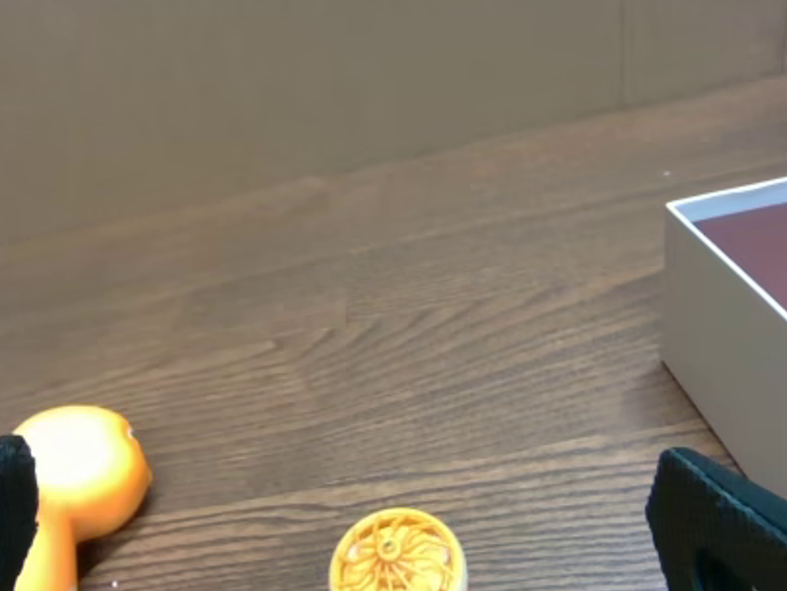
Q: Suppose two copies of the orange toy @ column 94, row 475 slid sideways at the same speed in opposite directions. Which way, left or right, is the one that exits the photo first going?
A: left
Q: Suppose a bug flipped the camera feed horizontally. Would the yellow disc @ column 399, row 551 then show up to the left or right of the orange toy?
A: left
